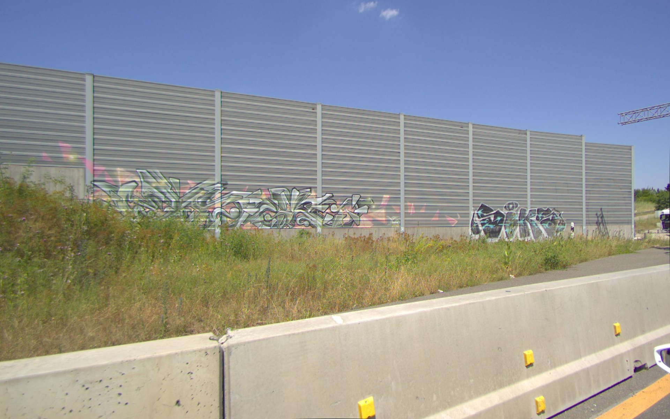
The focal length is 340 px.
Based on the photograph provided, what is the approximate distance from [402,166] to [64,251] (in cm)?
1273

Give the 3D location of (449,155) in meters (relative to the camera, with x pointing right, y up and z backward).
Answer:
(5.51, 2.67, -16.83)

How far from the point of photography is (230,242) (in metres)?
9.47

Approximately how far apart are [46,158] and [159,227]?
5.72 m

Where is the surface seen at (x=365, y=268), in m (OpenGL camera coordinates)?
(0.73, -1.44, -9.08)

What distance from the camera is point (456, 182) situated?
55.7ft

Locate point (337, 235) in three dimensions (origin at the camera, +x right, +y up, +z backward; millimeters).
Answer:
(-12, -870, -13026)

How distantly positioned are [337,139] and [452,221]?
6992mm

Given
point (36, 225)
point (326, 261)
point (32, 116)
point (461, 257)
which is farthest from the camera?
point (32, 116)

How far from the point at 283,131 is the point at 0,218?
9.15 metres

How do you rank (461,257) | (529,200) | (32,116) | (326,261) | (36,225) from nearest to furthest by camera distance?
(36,225) < (326,261) < (461,257) < (32,116) < (529,200)

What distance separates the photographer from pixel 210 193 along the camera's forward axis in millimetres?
12687

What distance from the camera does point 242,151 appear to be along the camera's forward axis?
43.1 ft

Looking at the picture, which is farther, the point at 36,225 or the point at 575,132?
the point at 575,132

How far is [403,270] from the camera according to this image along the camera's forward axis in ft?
27.2

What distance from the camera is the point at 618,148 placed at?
68.4 ft

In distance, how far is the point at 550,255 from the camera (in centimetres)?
1096

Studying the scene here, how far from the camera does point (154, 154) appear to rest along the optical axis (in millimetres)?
11987

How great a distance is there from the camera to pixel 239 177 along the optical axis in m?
13.1

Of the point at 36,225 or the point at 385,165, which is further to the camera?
the point at 385,165

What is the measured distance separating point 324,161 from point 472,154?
7.92 m

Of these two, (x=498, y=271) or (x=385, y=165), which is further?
(x=385, y=165)

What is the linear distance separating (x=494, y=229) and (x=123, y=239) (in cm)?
1665
